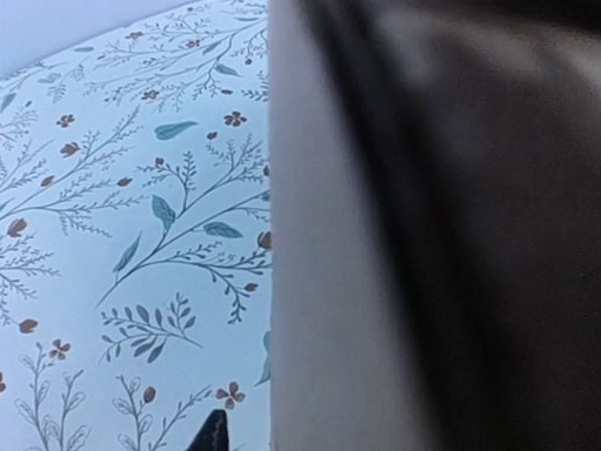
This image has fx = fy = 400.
the spot at pixel (137, 348) vs the spot at pixel (184, 113) nearer camera: The spot at pixel (137, 348).
the spot at pixel (194, 162) z-depth: 0.26 m.
depth difference (the spot at pixel (164, 161) farther than the spot at pixel (126, 269)): 0.05 m.
depth reading for the spot at pixel (75, 237): 0.22 m.
distance the spot at pixel (194, 162) to the spot at pixel (137, 348): 0.13 m.
distance between the spot at pixel (75, 237) and the spot at pixel (184, 113): 0.13 m.
Euclidean the spot at pixel (215, 170)–the spot at pixel (164, 161): 0.04 m.
the spot at pixel (215, 170) camera distance: 0.25 m.
